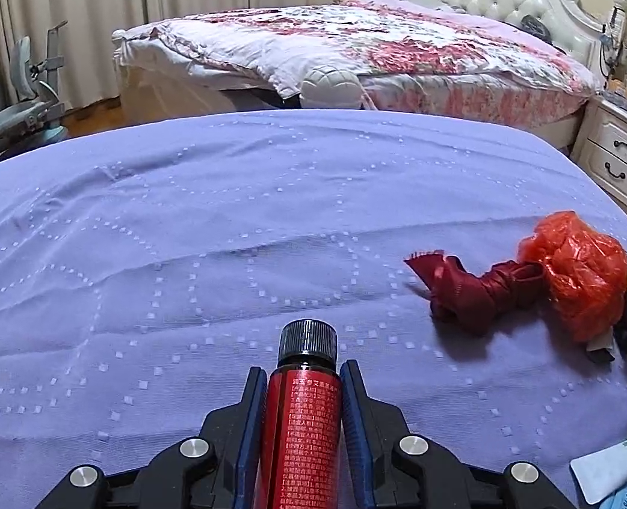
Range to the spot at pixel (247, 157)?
0.279 m.

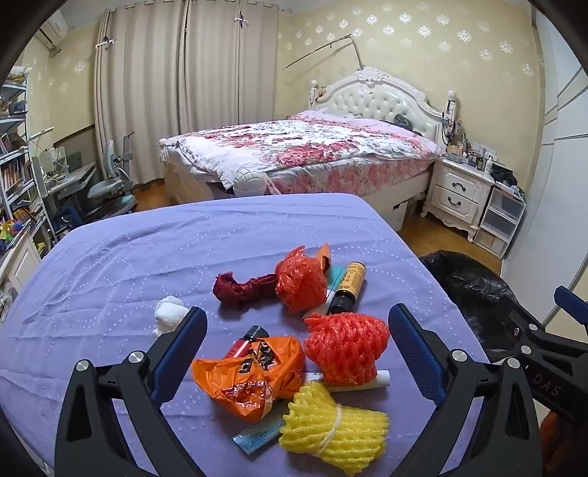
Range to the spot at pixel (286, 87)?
2.811 m.

